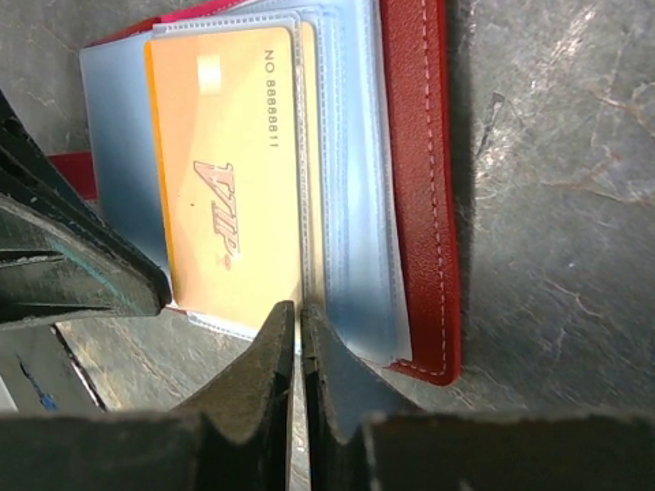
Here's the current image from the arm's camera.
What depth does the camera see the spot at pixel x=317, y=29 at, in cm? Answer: 12.6
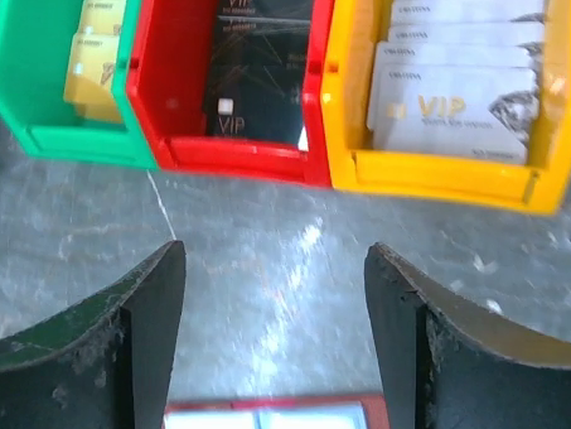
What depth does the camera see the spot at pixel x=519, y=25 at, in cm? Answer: 27.8
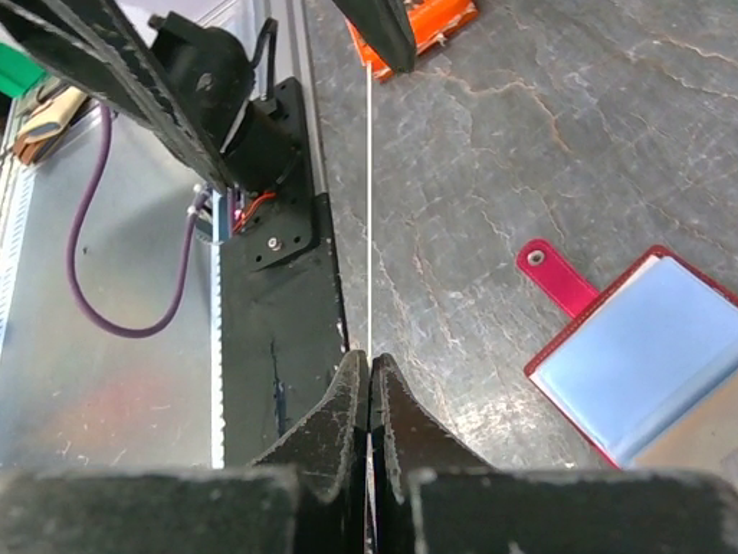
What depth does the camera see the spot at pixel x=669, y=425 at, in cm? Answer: 26.8
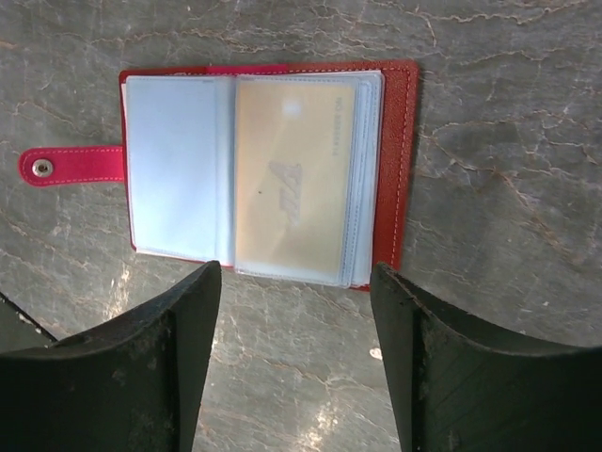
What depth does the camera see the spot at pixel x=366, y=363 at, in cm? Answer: 19.3
